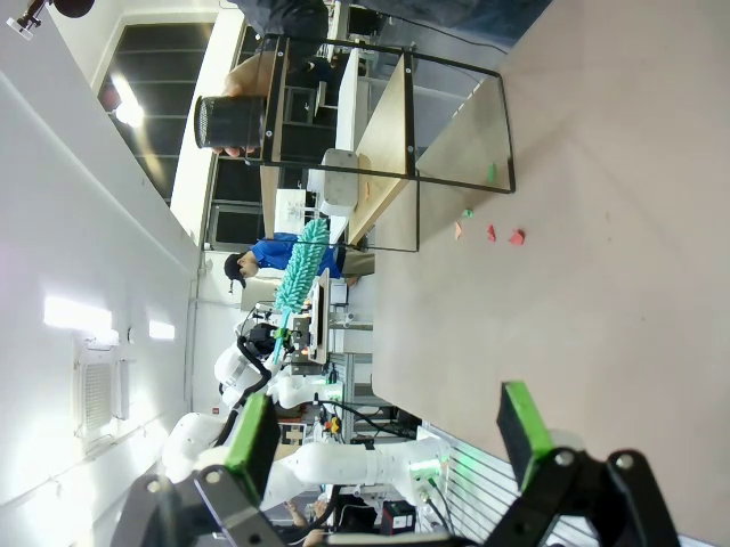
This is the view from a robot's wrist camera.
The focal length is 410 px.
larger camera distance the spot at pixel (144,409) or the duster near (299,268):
spot at pixel (144,409)
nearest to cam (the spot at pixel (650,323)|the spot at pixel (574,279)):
spot at pixel (650,323)
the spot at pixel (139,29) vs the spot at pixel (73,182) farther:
spot at pixel (139,29)
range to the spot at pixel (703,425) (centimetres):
22.2
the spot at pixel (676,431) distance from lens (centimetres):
24.8
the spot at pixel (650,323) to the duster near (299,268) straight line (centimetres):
91.1
